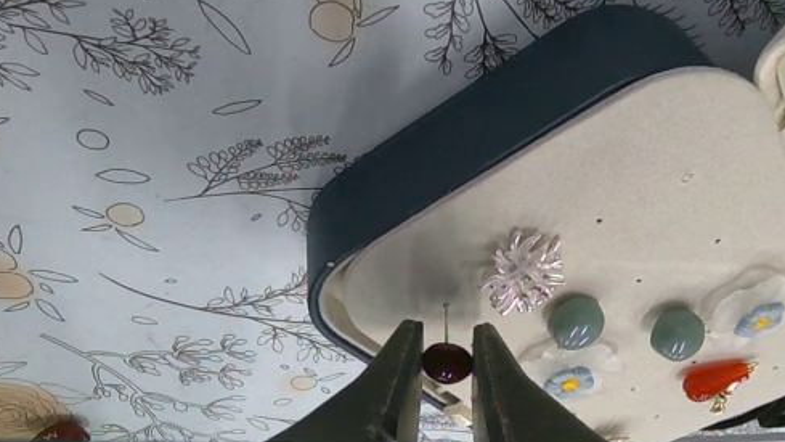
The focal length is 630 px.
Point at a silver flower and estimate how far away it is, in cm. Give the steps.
Position in the image: (527, 275)
Endpoints: (492, 304), (558, 239)
Size in the image = √((558 − 492)² + (304 − 239)²) = 93 px
True size ≈ 2.2 cm
Distance = focal length × true size / size in the image = 630 × 2.2 / 93 = 14.9 cm
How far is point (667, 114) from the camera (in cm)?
12.0
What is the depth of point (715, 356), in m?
0.187
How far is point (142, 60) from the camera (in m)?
0.127
